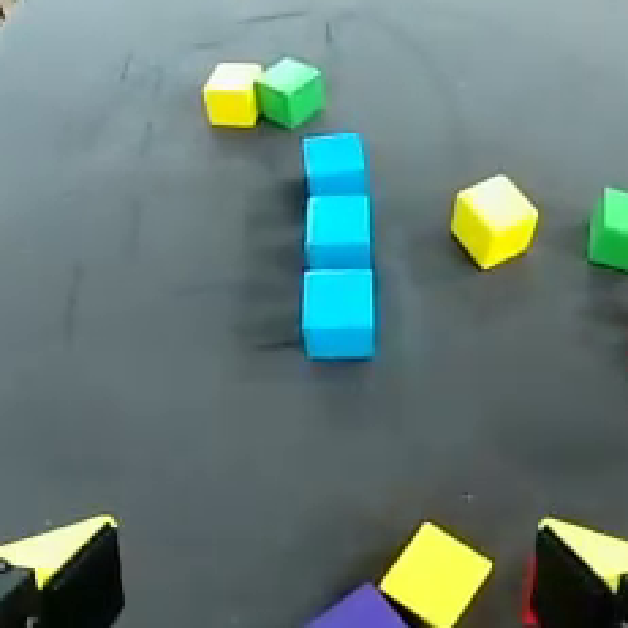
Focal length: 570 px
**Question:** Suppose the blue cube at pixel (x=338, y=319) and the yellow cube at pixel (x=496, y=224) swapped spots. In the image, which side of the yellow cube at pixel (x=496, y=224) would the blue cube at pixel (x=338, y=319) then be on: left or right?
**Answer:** Right.

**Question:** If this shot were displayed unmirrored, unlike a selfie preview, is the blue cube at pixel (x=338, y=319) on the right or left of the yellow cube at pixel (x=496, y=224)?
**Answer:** Left.

